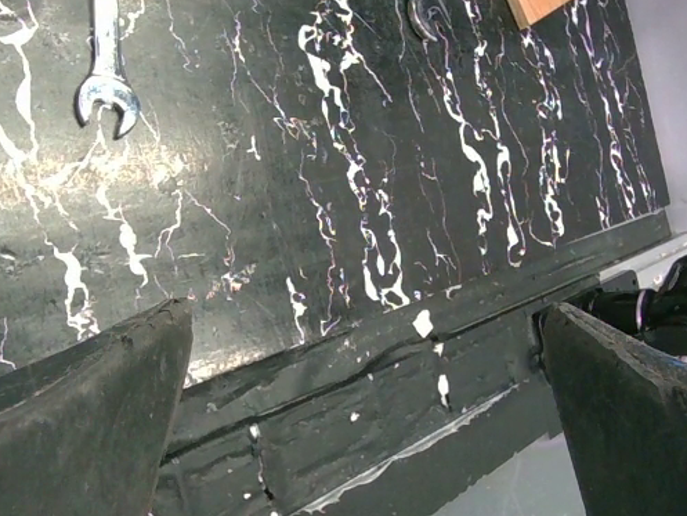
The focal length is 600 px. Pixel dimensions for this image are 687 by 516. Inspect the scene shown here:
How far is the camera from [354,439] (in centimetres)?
41.8

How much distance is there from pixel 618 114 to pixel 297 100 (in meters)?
0.465

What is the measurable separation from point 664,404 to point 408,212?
1.266 ft

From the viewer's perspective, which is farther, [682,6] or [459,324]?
[682,6]

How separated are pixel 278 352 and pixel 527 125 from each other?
35.0 cm

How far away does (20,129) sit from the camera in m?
0.309

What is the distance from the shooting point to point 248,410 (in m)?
0.376

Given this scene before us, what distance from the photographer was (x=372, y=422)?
0.429 meters

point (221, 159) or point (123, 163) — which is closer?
point (123, 163)

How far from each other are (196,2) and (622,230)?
0.532 metres

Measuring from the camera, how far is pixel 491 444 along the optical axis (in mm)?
497

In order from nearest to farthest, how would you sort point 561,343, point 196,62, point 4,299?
point 561,343 → point 4,299 → point 196,62

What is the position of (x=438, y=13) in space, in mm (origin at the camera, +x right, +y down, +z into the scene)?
(84, -215, 515)

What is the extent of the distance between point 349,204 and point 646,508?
35.1 centimetres

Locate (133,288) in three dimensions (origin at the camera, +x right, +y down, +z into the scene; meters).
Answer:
(-0.115, 0.017, 0.336)

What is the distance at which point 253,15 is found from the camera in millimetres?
400

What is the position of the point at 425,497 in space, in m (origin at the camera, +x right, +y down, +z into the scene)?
(0.062, 0.178, 0.446)

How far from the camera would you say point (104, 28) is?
13.31 inches

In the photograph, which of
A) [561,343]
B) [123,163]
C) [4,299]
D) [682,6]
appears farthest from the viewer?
[682,6]

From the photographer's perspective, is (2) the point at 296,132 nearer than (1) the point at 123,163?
No

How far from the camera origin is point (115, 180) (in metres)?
0.336

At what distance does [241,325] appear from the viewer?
1.222 feet

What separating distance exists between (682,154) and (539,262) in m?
0.344
